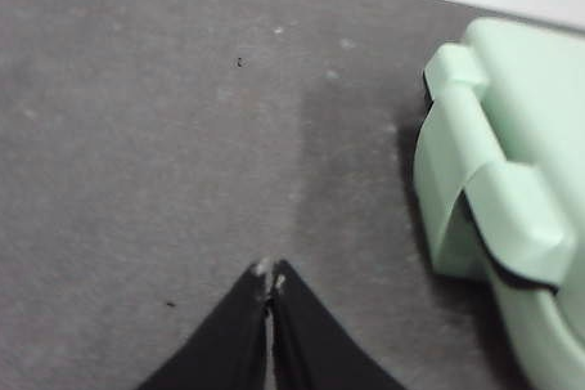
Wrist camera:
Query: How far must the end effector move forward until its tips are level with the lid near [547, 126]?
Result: 6 inches
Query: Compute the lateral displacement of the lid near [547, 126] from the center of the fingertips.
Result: 5 inches to the right
